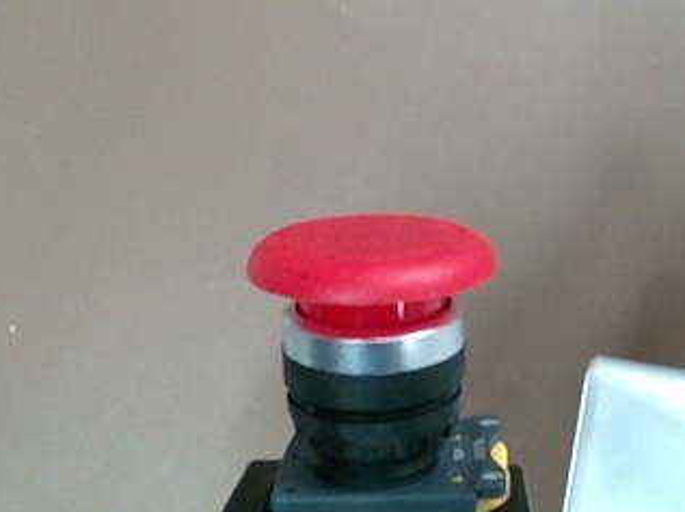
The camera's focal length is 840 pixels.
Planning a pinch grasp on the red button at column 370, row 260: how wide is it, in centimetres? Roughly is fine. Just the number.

4

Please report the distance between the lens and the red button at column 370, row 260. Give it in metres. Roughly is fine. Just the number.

0.13

